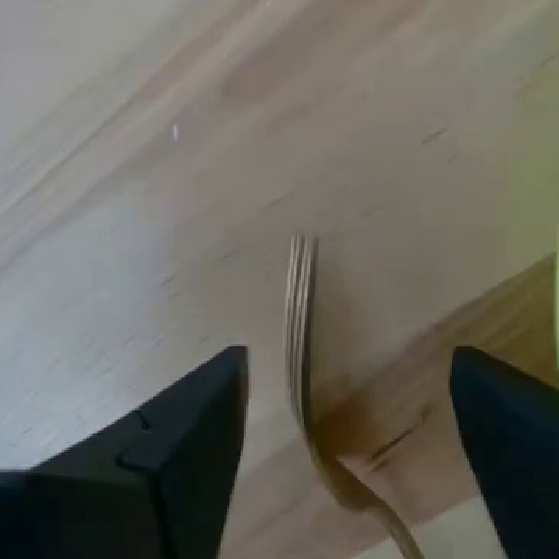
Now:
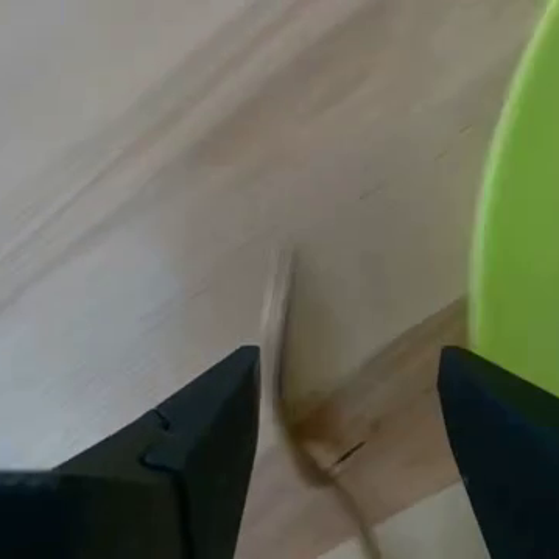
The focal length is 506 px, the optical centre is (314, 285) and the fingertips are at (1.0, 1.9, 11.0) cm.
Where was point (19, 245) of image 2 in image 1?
[13, 204]
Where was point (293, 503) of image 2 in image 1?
[318, 501]
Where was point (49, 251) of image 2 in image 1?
[45, 213]
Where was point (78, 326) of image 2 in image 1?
[80, 297]
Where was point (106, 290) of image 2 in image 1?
[109, 259]
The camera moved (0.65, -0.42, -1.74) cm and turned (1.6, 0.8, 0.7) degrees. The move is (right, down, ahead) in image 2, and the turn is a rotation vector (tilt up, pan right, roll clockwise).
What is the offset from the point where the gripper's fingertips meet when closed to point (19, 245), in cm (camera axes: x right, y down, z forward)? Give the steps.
In image 1: (13, 204)
Lens distortion: small
Corrected for the turn = (13, 204) rotated by (-1.6, -0.8, -0.7) degrees = (4, 222)
Parallax in y = 222 - 245 = -23 px
Pixels from centre = 222 - 285 = -63 px
Depth = (focal length * move down - pixels from centre * move ahead) / parallax = (506 * (-0.42) - (-63) * (-1.74)) / (-23) = (-212.52 - 109.62) / (-23) = -322.14 / (-23) = 14.0 cm
Right of the camera = (x - centre x) * depth / focal length = (19 - 314) * 14.0 / 506 = -8.2 cm
Down from the camera = (y - centre y) * depth / focal length = (245 - 285) * 14.0 / 506 = -1.1 cm
From the fingertips = (right, down, depth) - fingertips = (-8.2, -1.1, 14.0) - (1.0, 1.9, 11.0) = (-9.2, -3.0, 3.0) cm
Would the fingertips close on that exact spot? no
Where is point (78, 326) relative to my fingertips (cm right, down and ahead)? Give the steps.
In image 1: (80, 297)
Lens distortion: small
Corrected for the turn = (80, 297) rotated by (-1.6, -0.8, -0.7) degrees = (71, 314)
Parallax in y = 314 - 326 = -12 px
Pixels from centre = 314 - 285 = 29 px
Depth = (focal length * move down - pixels from centre * move ahead) / parallax = (506 * (-0.42) - 29 * (-1.74)) / (-12) = (-212.52 - (-50.46)) / (-12) = -162.06 / (-12) = 13.5 cm
Right of the camera = (x - centre x) * depth / focal length = (78 - 314) * 13.5 / 506 = -6.3 cm
Down from the camera = (y - centre y) * depth / focal length = (326 - 285) * 13.5 / 506 = 1.1 cm
From the fingertips = (right, down, depth) - fingertips = (-6.3, 1.1, 13.5) - (1.0, 1.9, 11.0) = (-7.3, -0.8, 2.5) cm
Would the fingertips close on that exact spot? no
